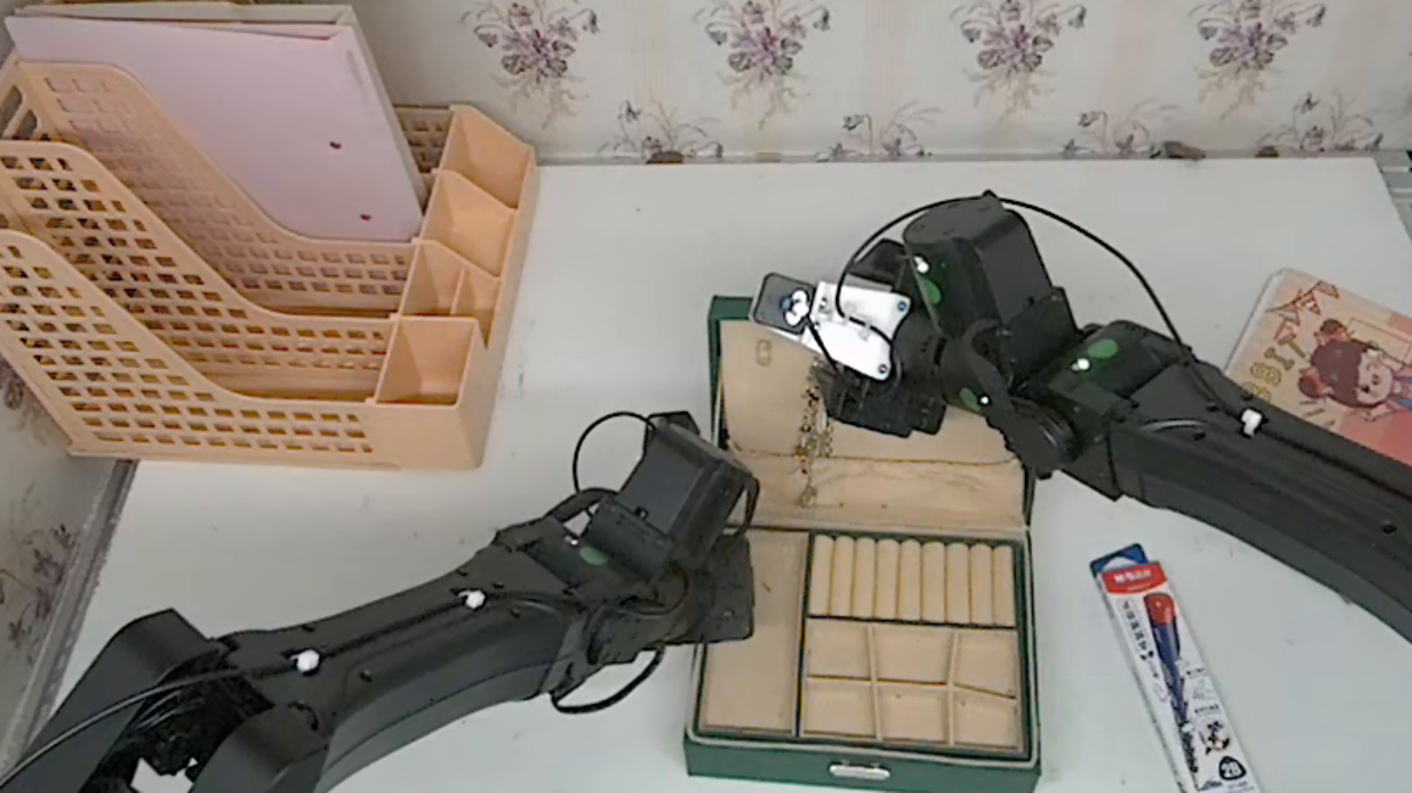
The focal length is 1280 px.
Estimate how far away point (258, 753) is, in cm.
44.2
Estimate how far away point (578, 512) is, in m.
0.720
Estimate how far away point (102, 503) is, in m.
1.046
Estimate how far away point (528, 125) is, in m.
1.227
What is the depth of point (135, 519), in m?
0.996
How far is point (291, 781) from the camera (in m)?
0.438
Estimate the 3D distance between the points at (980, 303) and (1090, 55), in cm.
59.4
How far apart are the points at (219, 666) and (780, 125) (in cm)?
84.3
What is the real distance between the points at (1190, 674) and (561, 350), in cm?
56.2
